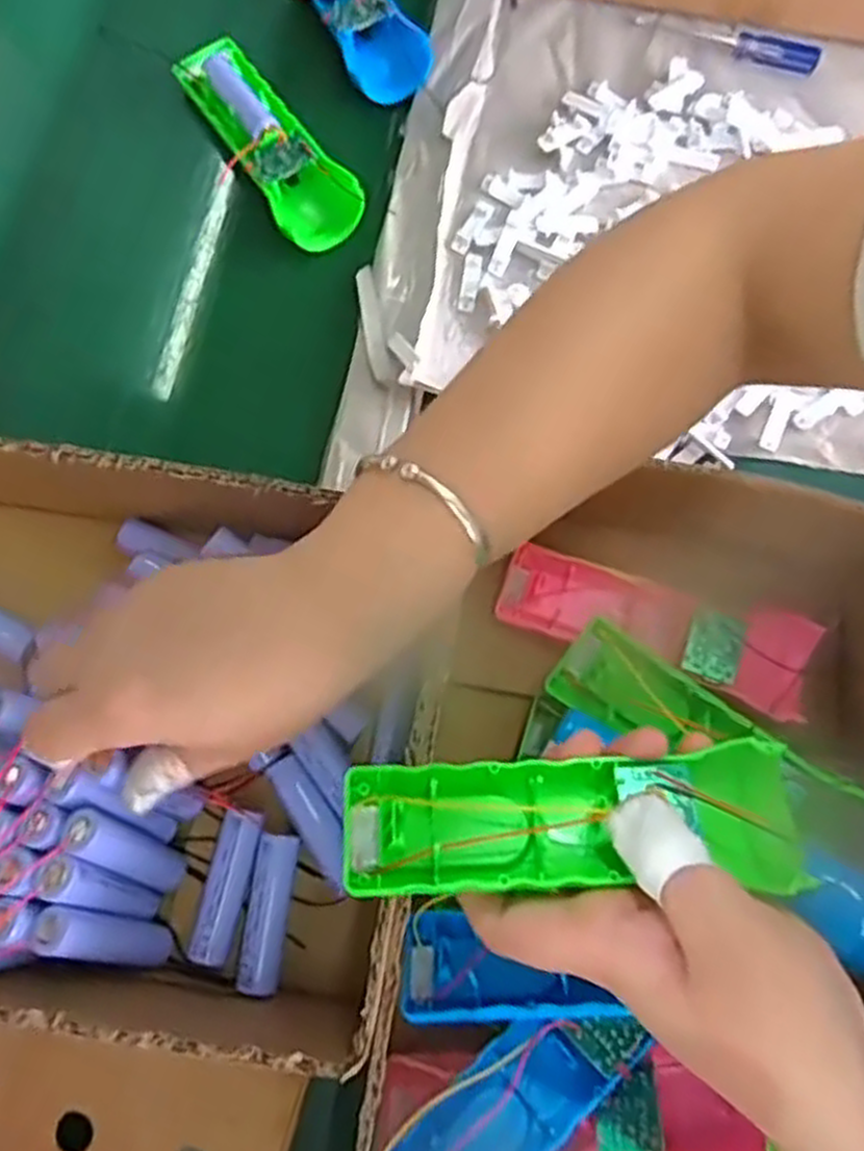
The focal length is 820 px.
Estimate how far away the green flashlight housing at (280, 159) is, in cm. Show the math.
Opposite edges: (207, 44), (344, 242)
Physical size ≈ 14.8 cm
Apparent size = √((344 − 207)² + (242 − 44)²) = 241 px
Distance from the camera = focal length × physical size ÷ apparent size = 820 × 14.8 ÷ 241 = 50.4 cm
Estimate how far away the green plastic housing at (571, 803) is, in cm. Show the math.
Opposite edges: (345, 815), (794, 818)
Physical size ≈ 15.3 cm
Apparent size = √((794 − 345)² + (818 − 815)²) = 449 px
Distance from the camera = focal length × physical size ÷ apparent size = 820 × 15.3 ÷ 449 = 27.9 cm
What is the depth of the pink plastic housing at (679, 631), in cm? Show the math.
Opposite edges: (499, 590), (804, 672)
Physical size ≈ 16.0 cm
Apparent size = √((804 − 499)² + (672 − 590)²) = 316 px
Distance from the camera = focal length × physical size ÷ apparent size = 820 × 16.0 ÷ 316 = 41.5 cm
